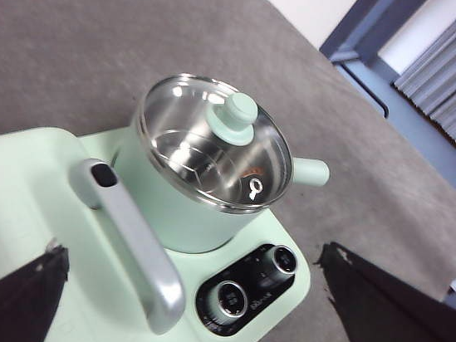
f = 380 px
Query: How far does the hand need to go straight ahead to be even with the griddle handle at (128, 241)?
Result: 12.9 cm
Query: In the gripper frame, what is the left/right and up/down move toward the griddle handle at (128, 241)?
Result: left: 5.0 cm / down: 7.4 cm
